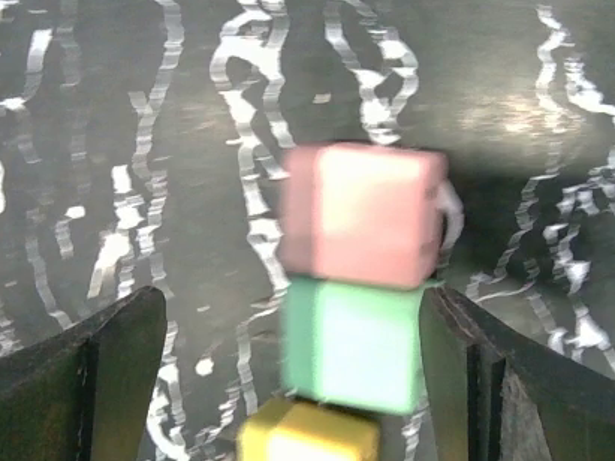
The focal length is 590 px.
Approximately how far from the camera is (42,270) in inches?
11.17

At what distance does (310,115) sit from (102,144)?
99 millimetres

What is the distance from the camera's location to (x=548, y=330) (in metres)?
0.183

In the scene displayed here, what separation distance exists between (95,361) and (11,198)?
8.33 inches

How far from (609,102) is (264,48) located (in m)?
0.114

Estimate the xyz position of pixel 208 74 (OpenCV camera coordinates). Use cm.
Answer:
(-3.7, -5.8, 22.1)

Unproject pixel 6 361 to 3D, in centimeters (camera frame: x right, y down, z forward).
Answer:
(-4.9, 2.1, 9.6)

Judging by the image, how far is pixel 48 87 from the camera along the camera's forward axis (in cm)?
25.9

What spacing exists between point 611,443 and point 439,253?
14.0 cm

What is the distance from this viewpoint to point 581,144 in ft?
0.553

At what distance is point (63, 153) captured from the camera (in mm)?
263

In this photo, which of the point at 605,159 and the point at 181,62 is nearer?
the point at 605,159

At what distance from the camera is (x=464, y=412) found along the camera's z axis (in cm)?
10.6

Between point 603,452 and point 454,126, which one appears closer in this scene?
point 603,452

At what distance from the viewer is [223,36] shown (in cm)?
21.5

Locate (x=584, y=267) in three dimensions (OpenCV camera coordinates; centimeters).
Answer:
(8.4, 1.1, 17.5)

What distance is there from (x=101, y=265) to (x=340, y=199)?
0.452 feet

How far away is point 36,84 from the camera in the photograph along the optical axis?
26.2cm

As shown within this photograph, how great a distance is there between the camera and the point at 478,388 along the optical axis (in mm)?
98

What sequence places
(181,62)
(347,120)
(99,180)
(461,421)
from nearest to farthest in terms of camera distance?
(461,421)
(347,120)
(181,62)
(99,180)

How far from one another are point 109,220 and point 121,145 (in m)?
0.034

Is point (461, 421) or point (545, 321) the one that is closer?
point (461, 421)

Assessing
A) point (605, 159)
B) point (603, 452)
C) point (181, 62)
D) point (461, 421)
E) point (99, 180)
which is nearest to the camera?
point (603, 452)
